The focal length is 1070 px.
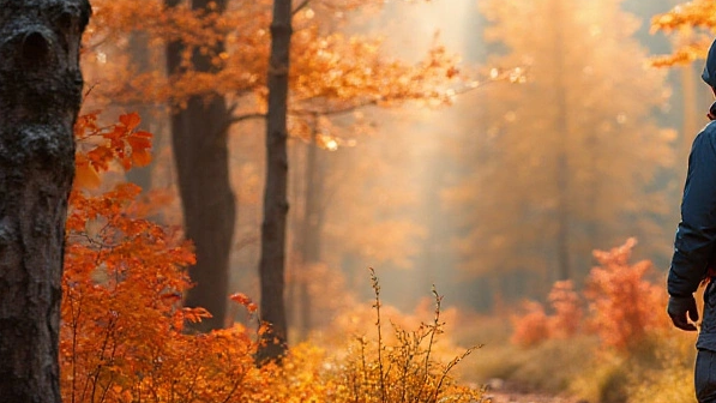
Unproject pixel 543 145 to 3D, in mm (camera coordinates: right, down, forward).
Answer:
(5196, -1556, 29585)

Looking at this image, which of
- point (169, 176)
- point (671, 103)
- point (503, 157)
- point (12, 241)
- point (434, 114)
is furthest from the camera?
point (671, 103)

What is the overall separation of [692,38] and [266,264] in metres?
31.1

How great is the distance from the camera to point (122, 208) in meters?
7.00

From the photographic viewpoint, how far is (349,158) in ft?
101

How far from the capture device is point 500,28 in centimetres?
2933

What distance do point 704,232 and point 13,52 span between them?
310 cm

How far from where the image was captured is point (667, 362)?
1219cm

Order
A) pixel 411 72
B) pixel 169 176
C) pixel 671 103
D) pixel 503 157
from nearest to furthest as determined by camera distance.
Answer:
1. pixel 411 72
2. pixel 169 176
3. pixel 503 157
4. pixel 671 103

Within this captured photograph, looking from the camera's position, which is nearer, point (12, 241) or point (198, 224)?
point (12, 241)

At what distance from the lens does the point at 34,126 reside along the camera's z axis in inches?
168

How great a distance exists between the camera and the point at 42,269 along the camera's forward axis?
426 centimetres

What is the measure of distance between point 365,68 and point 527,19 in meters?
18.8

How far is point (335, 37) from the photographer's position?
11615 millimetres

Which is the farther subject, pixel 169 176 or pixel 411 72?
pixel 169 176

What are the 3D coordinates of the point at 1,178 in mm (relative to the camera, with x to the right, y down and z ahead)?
(-1355, -85, 4228)

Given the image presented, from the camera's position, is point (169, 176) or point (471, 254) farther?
point (471, 254)

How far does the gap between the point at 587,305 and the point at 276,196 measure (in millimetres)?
18264

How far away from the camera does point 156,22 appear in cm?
1151

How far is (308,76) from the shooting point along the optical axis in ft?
36.4

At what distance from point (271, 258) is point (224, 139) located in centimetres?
206

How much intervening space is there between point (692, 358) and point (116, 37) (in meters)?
7.42

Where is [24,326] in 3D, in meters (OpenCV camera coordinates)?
(-1.27, 0.48, 4.19)
